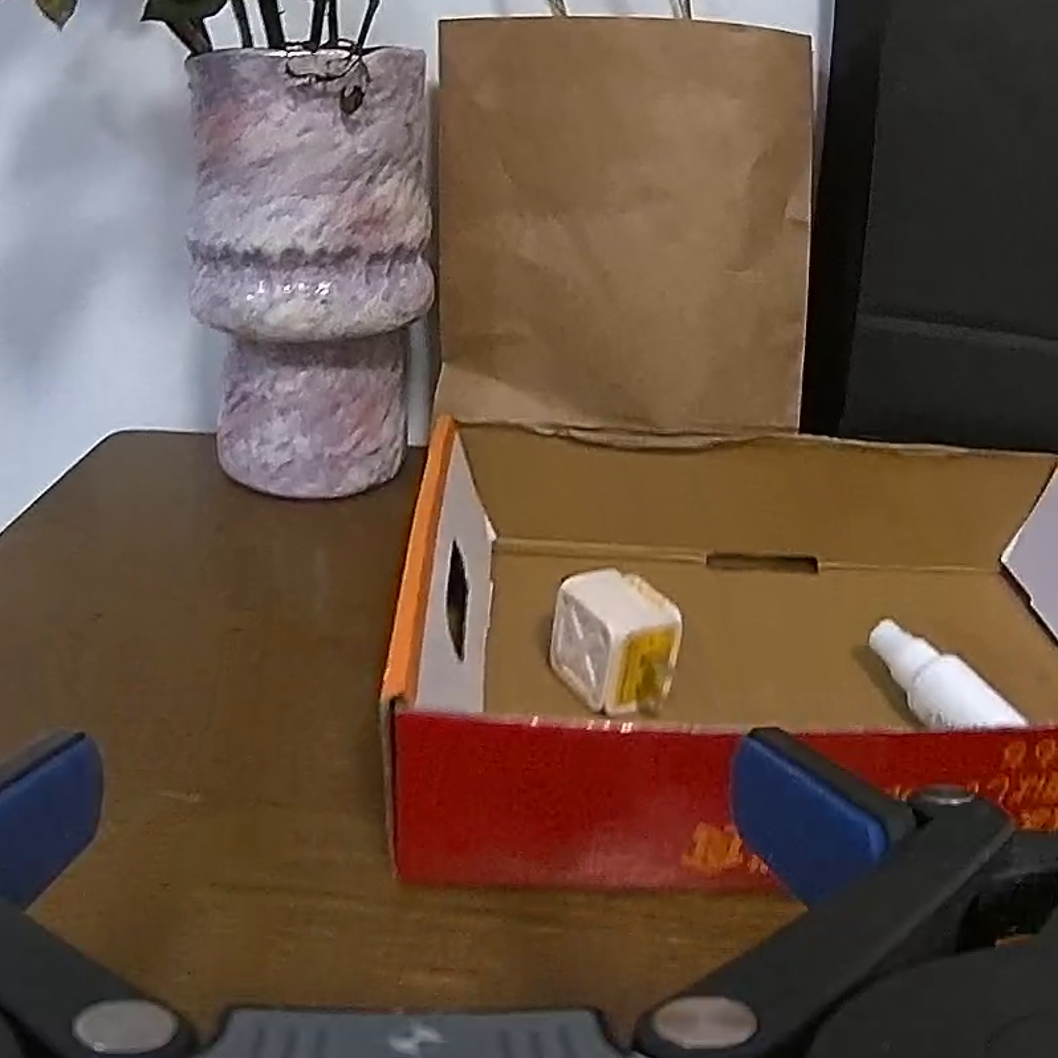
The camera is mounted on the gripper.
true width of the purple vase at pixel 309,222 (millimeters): 124
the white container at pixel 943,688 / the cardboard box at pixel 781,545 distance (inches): 5.8
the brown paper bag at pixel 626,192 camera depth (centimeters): 49.6
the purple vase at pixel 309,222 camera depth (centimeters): 46.5
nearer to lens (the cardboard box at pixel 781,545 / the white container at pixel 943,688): white container
